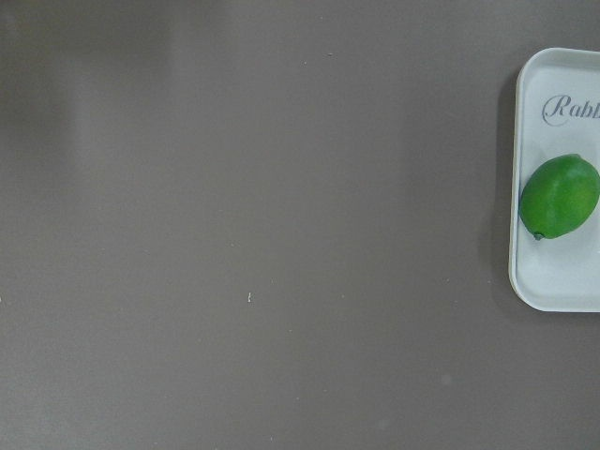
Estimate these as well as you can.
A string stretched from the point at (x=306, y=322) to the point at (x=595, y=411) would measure 27.0 cm.
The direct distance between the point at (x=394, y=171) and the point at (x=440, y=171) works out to 3.9 cm.
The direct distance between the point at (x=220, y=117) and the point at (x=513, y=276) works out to 26.8 cm.
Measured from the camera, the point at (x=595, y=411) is 38.0 cm away.
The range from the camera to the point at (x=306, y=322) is 34.9 cm.
